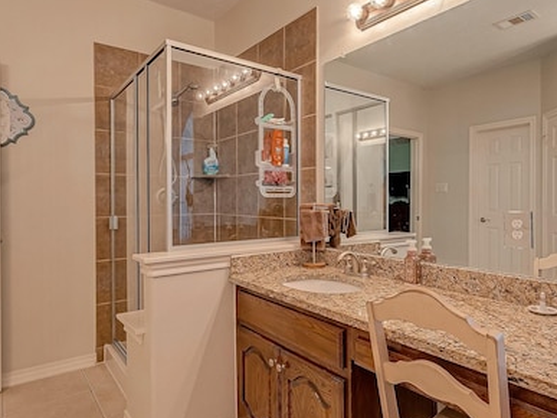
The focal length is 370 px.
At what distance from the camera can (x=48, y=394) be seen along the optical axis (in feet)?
7.83

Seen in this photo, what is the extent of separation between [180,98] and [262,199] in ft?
2.53

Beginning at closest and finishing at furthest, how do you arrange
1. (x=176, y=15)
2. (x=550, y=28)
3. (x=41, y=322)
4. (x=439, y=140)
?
1. (x=550, y=28)
2. (x=439, y=140)
3. (x=41, y=322)
4. (x=176, y=15)

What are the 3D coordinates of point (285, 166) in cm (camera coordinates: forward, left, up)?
(236, -5, 27)

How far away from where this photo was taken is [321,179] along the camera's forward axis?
221cm

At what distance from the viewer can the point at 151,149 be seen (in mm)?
2145

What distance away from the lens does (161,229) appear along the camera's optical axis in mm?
1940

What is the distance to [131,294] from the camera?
251cm

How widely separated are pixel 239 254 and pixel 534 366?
1355 mm

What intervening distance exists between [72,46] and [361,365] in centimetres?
287

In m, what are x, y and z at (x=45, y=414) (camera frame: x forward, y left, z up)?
(2.15, 1.32, -1.16)

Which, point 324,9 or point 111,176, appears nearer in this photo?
point 324,9

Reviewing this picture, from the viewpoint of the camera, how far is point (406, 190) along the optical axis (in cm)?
181

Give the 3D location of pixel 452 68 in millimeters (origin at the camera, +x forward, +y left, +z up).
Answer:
(1579, -757, 609)

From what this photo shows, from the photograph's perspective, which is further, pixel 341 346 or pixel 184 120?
pixel 184 120

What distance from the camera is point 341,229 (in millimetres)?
2143

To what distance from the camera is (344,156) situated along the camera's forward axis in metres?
2.14

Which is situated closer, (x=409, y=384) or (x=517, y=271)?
(x=409, y=384)

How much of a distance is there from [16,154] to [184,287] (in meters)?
1.69

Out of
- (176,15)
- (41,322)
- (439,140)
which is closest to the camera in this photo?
(439,140)

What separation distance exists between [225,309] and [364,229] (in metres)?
0.86

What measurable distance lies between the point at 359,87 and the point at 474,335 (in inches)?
60.6

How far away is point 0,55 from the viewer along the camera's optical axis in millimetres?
2466
